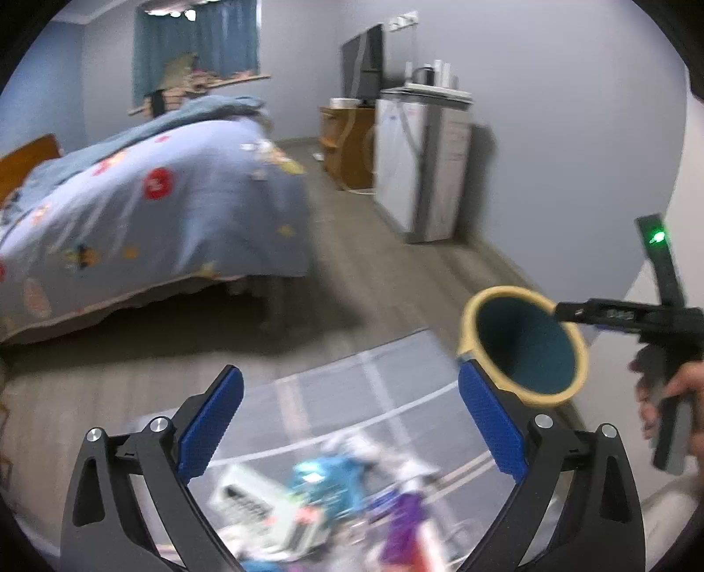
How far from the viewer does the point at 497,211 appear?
2.924ft

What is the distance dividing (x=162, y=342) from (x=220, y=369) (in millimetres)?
250

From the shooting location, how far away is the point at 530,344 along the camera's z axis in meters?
0.499

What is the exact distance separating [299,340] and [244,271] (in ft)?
0.810

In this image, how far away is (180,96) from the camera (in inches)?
73.11

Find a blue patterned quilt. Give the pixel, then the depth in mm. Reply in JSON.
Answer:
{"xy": [145, 206], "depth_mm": 465}

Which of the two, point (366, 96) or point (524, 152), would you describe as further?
point (366, 96)

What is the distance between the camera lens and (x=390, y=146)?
1005 millimetres

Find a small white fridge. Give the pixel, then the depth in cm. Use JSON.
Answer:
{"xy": [418, 162], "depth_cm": 86.1}

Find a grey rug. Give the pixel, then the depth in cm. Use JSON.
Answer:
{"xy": [352, 387], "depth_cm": 36.8}

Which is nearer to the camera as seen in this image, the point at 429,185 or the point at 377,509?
the point at 377,509

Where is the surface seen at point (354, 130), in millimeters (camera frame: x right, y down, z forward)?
(14, -871, 1300)

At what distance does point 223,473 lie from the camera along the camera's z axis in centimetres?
26.0

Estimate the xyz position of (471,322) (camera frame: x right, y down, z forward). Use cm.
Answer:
(19.6, 5.2, 41.4)

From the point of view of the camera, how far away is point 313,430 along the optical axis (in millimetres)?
319

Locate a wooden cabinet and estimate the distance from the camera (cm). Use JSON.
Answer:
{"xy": [347, 145], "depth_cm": 135.4}

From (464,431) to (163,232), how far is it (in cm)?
69.7

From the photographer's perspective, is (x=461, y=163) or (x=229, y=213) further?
(x=461, y=163)

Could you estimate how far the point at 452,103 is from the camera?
0.738m

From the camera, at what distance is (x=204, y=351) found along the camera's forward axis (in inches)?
26.37

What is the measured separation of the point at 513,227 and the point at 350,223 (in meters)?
0.702
